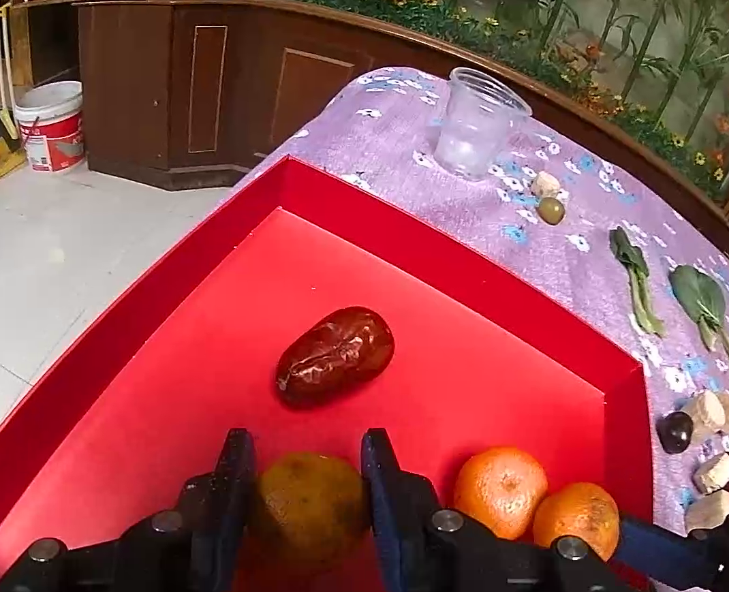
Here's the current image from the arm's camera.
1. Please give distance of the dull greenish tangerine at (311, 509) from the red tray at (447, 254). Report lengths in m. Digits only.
0.151
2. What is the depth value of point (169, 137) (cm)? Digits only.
127.2
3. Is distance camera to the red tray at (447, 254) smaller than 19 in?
Yes.
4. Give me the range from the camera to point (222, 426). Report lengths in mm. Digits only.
138
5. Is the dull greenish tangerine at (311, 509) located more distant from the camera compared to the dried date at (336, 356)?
No.
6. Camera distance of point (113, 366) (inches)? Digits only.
5.1
